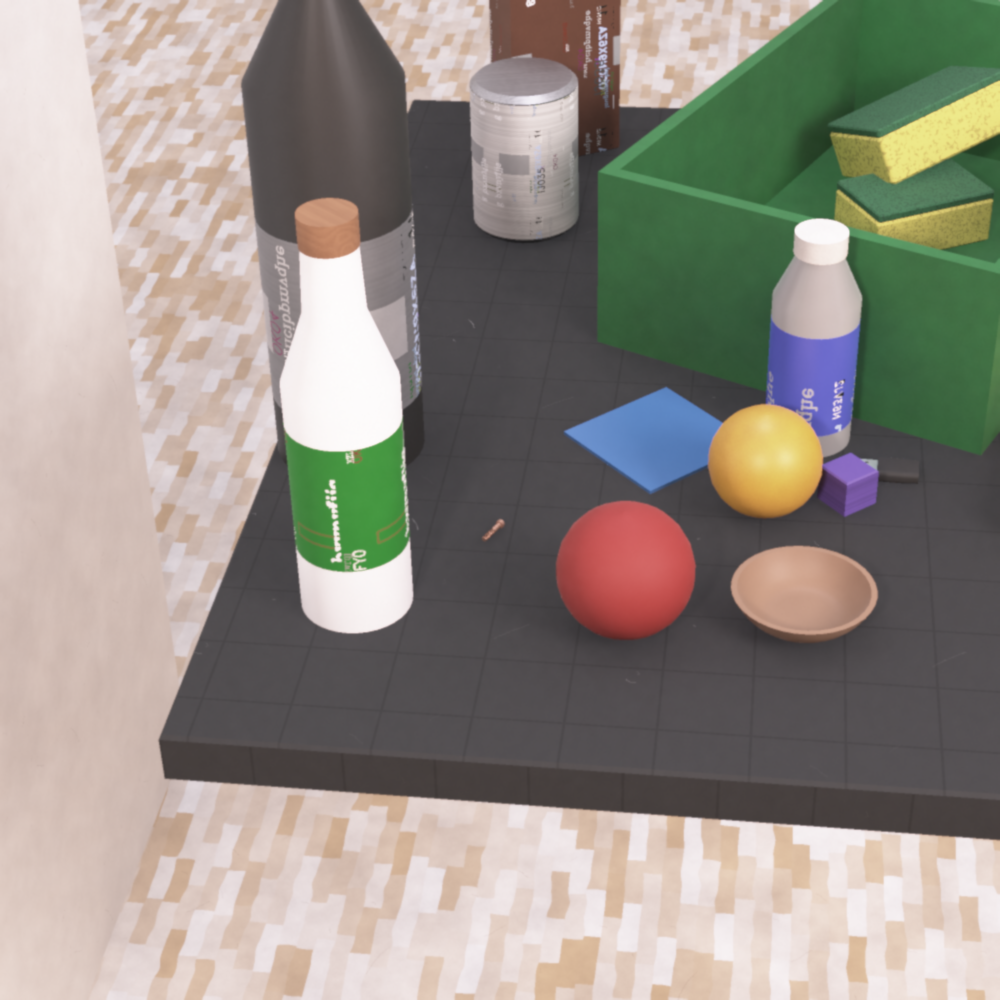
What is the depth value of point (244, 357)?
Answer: 2.70 meters.
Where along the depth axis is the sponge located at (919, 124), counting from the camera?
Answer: 1.40 meters.
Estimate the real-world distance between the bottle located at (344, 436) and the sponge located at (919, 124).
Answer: 0.57 meters.
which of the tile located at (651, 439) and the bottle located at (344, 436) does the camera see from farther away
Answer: The tile.
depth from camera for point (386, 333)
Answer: 1.15 meters.
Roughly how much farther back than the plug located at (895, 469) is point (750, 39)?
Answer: 2.35 meters.
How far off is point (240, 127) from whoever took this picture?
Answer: 3.29 meters.
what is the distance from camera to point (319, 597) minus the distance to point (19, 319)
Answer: -0.47 meters.
